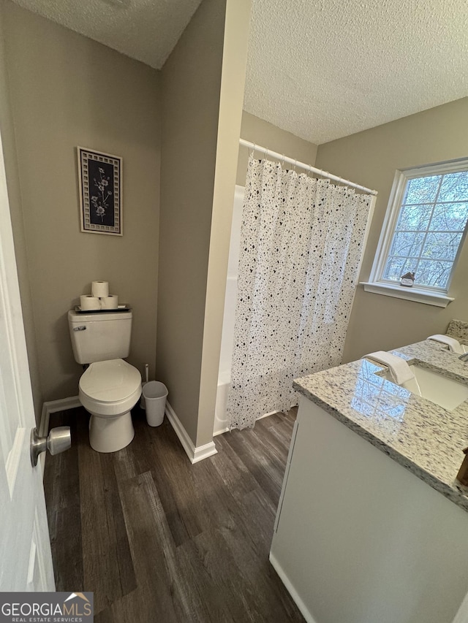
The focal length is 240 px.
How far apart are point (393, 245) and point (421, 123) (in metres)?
0.90

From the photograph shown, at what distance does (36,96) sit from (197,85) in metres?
0.98

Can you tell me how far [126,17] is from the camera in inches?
52.4

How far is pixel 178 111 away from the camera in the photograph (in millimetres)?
1522

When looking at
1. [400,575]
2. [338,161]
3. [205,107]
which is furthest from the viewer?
[338,161]

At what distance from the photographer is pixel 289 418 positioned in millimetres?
2072

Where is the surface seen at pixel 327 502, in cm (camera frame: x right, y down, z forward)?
(32, 65, 81)

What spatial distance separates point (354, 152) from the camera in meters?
2.22

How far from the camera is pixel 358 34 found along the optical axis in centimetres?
130

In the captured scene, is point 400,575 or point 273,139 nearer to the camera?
point 400,575

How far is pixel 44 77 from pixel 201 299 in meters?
1.62

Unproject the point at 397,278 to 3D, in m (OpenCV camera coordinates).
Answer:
(1.44, -0.29, 2.12)

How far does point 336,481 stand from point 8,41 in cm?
261

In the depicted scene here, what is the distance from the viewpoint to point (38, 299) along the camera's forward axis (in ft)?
5.39

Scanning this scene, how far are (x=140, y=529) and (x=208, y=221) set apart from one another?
1.56 meters

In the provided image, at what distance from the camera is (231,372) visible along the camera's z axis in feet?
5.62

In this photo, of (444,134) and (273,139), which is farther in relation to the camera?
(273,139)

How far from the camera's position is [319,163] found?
256 cm

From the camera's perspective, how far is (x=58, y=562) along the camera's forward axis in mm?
1018

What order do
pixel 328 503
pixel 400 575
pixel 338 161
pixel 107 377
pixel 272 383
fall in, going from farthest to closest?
pixel 338 161
pixel 272 383
pixel 107 377
pixel 328 503
pixel 400 575

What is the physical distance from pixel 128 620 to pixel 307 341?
1.83m

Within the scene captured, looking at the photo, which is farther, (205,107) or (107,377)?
(107,377)

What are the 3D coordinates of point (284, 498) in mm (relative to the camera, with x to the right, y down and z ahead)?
(207, 764, 984)
